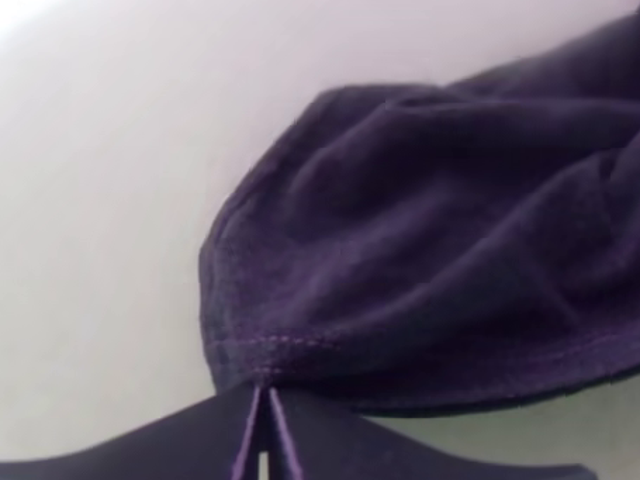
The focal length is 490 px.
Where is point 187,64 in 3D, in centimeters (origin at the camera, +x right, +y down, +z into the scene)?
(-6.0, -8.3, 21.0)

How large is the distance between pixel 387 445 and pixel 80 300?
0.153 meters

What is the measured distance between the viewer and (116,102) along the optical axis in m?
0.206

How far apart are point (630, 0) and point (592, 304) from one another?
208 millimetres

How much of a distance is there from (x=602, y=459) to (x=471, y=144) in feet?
0.418

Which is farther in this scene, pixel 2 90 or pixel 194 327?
pixel 2 90

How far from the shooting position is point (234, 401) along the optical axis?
3.39 inches

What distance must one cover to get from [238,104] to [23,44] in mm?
147

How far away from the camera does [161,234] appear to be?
18.3cm

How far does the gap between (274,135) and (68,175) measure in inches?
3.71

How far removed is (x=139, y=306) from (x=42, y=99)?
127 mm

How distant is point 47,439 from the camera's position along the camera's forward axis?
157 mm

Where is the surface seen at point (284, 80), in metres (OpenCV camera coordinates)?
(-0.014, -0.070, 0.204)

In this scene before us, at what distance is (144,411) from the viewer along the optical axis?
16.1cm

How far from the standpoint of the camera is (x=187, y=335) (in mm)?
170

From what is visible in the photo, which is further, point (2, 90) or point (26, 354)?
point (2, 90)

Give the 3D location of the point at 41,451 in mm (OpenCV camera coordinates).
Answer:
(-108, 83, 155)

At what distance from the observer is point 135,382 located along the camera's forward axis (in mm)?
164

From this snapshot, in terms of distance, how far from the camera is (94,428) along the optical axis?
15.8 cm

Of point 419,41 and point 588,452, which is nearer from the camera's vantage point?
point 588,452

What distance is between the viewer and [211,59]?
21.0cm
